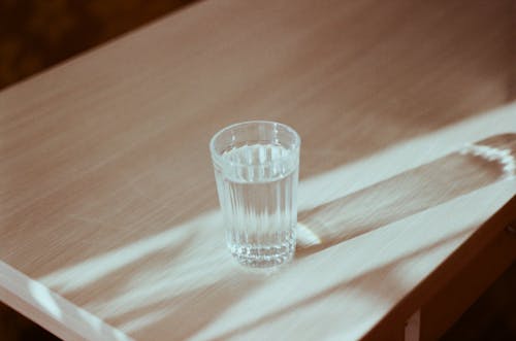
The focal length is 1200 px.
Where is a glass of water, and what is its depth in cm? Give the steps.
Position in the image: (258, 190)
Edges: (253, 121), (264, 267)
Apparent size = sqrt((264 - 253)**2 + (267 - 121)**2) = 146 px
Physical size ~ 11.8 cm
Depth = focal length * physical size / apparent size = 1200 * 11.8 / 146 = 97.0 cm
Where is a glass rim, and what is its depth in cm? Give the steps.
Position in the image: (249, 123)
Edges: (210, 146), (299, 136)
Apparent size = sqrt((299 - 210)**2 + (146 - 136)**2) = 90 px
Physical size ~ 7.2 cm
Depth = focal length * physical size / apparent size = 1200 * 7.2 / 90 = 96.0 cm
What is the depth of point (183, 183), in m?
1.064
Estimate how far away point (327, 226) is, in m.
0.999
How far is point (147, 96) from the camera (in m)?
1.227
